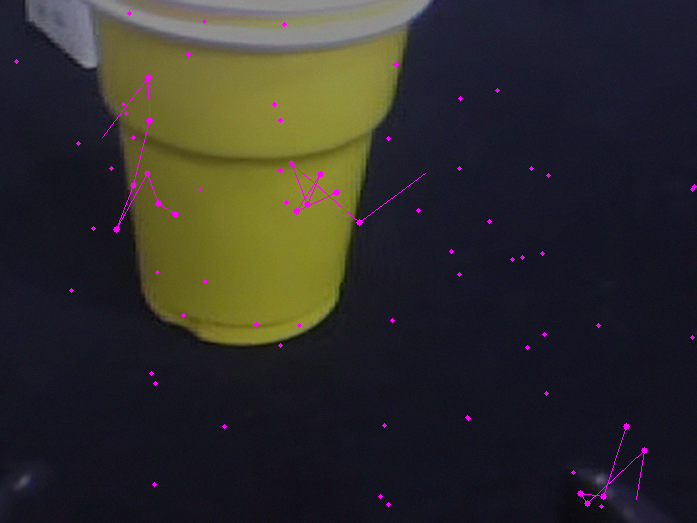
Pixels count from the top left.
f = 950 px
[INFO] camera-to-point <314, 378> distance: 20.1 cm
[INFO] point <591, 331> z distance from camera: 22.3 cm
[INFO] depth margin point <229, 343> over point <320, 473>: 2.8 cm
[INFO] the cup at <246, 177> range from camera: 18.0 cm
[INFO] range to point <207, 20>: 15.7 cm
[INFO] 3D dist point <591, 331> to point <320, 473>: 7.8 cm
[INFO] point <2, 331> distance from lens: 20.4 cm
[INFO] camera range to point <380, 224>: 25.1 cm
